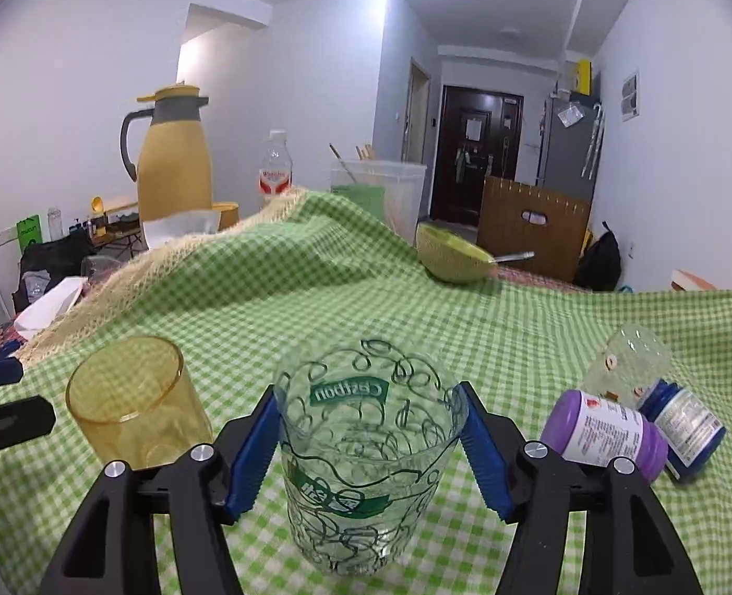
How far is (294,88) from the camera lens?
2.50 meters

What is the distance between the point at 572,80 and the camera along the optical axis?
2.20 meters

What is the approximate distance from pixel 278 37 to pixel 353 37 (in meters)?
0.81

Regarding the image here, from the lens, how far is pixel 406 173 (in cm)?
53.3

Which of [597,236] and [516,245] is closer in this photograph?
[516,245]

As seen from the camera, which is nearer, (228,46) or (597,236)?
(597,236)

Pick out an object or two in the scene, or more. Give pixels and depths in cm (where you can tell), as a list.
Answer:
- purple bottle (607, 437): 14.5 cm
- patterned glass (367, 461)
- blue bottle (685, 432)
- melon (453, 260): 45.2 cm
- small clear jar (630, 359)

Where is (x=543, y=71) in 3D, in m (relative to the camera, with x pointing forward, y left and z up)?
(3.176, -2.494, 3.222)

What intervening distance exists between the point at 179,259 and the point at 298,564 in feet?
1.10

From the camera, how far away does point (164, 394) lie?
0.403ft

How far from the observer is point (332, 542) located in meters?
0.10

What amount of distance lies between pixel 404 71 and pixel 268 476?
353.7 centimetres

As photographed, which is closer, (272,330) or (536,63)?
(272,330)

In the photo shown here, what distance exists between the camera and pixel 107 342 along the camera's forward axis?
0.27m

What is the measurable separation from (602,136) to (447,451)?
10.409 feet

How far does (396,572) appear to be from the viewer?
12.4 centimetres

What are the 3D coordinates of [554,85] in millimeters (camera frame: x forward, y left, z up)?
(3202, -2639, 3011)

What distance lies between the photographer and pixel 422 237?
0.48 meters
